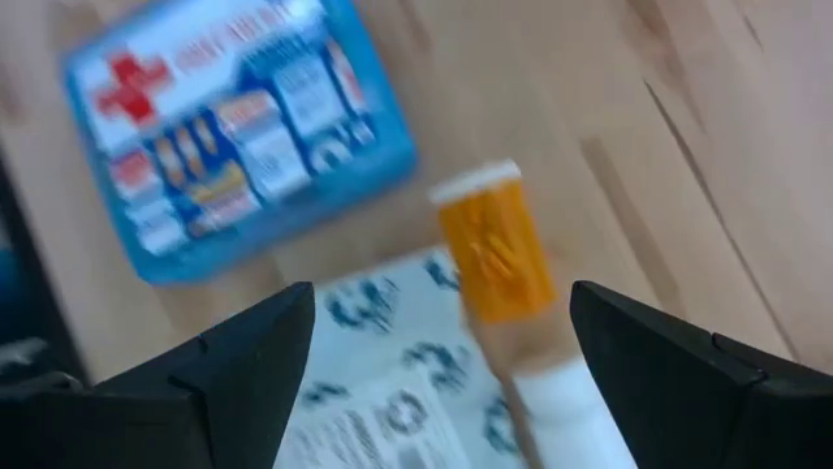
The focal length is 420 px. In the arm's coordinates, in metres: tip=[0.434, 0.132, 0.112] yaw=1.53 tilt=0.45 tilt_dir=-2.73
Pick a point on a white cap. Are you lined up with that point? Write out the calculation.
White cap: at (477, 183)
Going straight down, the gripper lands at: (475, 281)
Offset right in the image ≈ 0.001 m
Offset up in the image ≈ 0.044 m
Image right, in the arm's axes = (cos(yaw), sin(yaw)) = (cos(1.53), sin(1.53)) = (0.041, 0.999)
Image up, in the arm's axes = (-sin(yaw), cos(yaw)) = (-0.999, 0.041)
Move = offset right · image right + offset up · image up = 0.001 · (0.041, 0.999) + 0.044 · (-0.999, 0.041) = (-0.044, 0.003) m
Target = tip + move = (0.434, 0.132) + (-0.044, 0.003) = (0.390, 0.135) m
Length of the move = √((-0.044)² + 0.003²) = 0.044 m
Lined up (within 0.02 m)? 0.044 ≥ 0.02, so no
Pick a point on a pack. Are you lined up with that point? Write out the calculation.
Pack: at (389, 378)
Going straight down, the gripper lands at: (475, 281)
Offset right in the image ≈ -0.036 m
Offset up in the image ≈ -0.042 m
Image right, in the arm's axes = (cos(yaw), sin(yaw)) = (cos(1.53), sin(1.53)) = (0.041, 0.999)
Image up, in the arm's axes = (-sin(yaw), cos(yaw)) = (-0.999, 0.041)
Move = offset right · image right + offset up · image up = -0.036 · (0.041, 0.999) + (-0.042) · (-0.999, 0.041) = (0.040, -0.038) m
Target = tip + move = (0.434, 0.132) + (0.040, -0.038) = (0.474, 0.094) m
Length of the move = √(0.040² + (-0.038)²) = 0.055 m
Lined up (within 0.02 m)? 0.055 ≥ 0.02, so no
